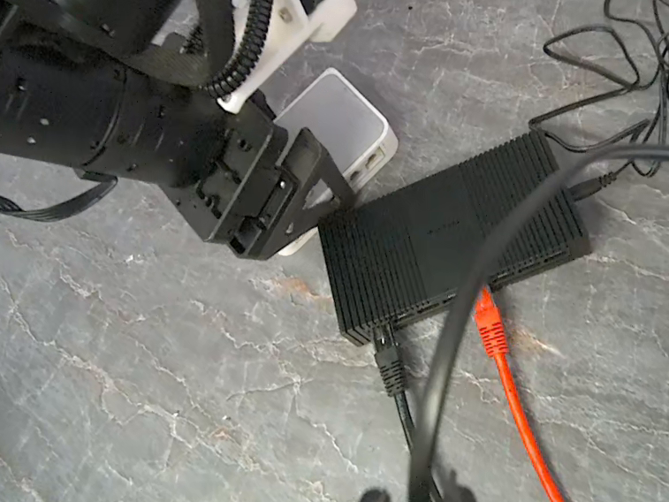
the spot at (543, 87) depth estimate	14 in
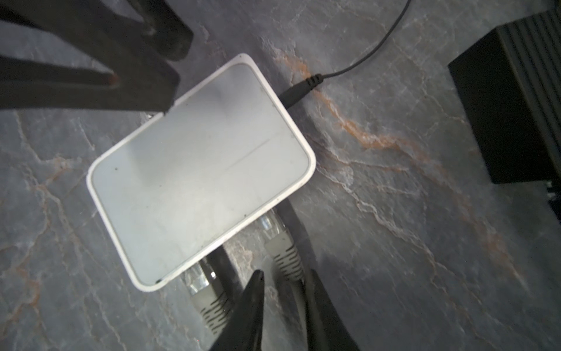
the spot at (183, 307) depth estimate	4 in
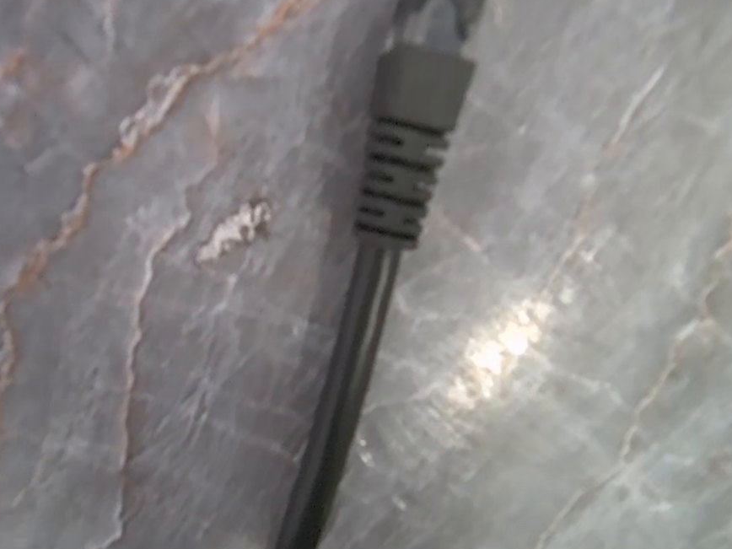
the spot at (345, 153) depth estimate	3 in
